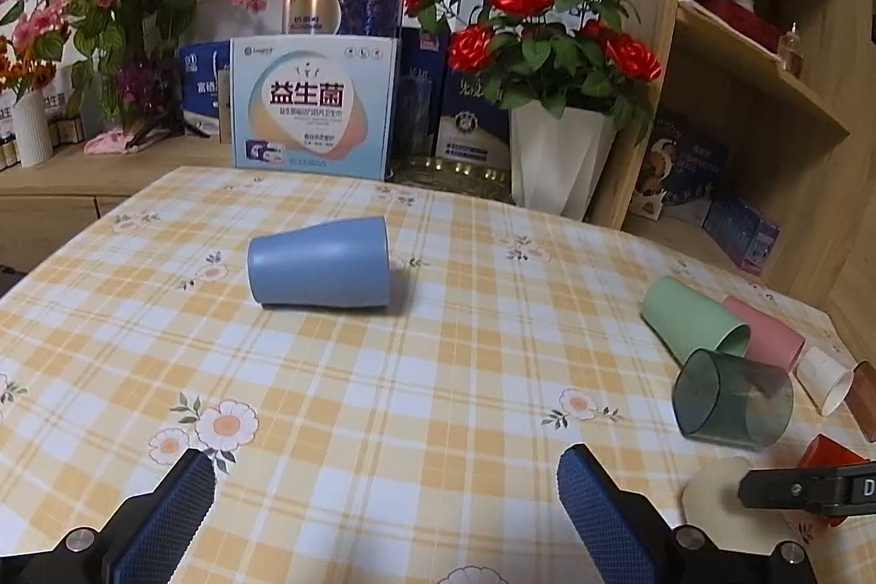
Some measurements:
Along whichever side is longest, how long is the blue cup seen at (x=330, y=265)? About 10.5 cm
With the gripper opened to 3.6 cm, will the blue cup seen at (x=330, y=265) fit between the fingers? Nope
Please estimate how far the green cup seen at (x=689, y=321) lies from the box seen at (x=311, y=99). About 59.9 cm
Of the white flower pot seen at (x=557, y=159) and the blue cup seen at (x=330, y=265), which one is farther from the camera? The white flower pot
